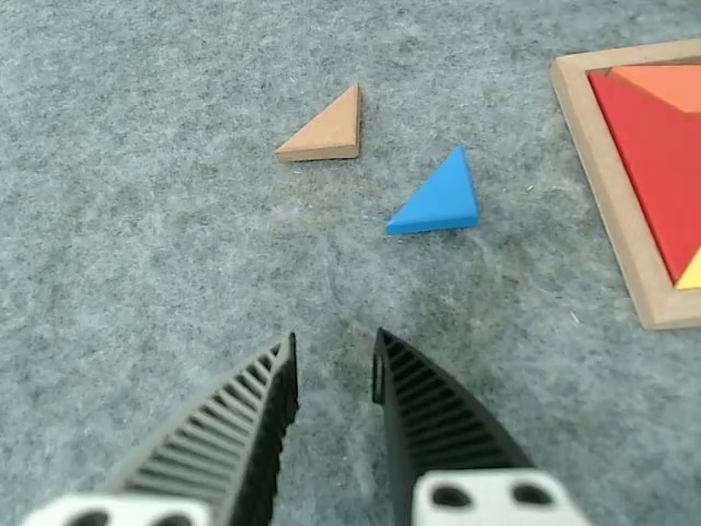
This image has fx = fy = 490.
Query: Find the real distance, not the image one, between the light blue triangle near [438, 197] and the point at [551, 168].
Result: 0.050 metres
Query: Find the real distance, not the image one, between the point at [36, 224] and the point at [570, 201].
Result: 0.217 metres
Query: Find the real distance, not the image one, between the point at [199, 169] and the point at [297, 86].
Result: 0.061 metres
